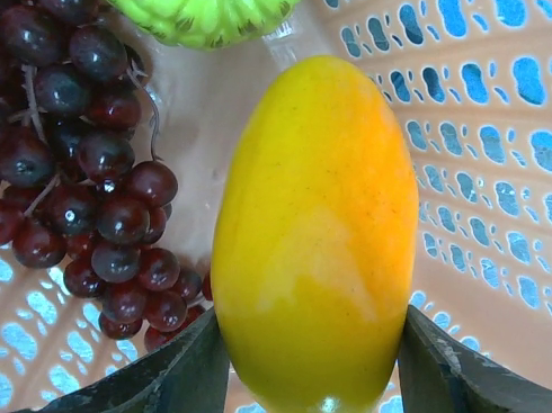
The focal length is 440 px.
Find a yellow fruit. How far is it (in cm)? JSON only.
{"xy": [314, 243], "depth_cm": 10.7}
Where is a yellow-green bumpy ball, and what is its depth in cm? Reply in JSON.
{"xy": [192, 16], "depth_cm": 13.7}
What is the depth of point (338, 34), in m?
0.191
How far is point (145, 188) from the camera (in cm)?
16.5
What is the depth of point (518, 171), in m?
0.146
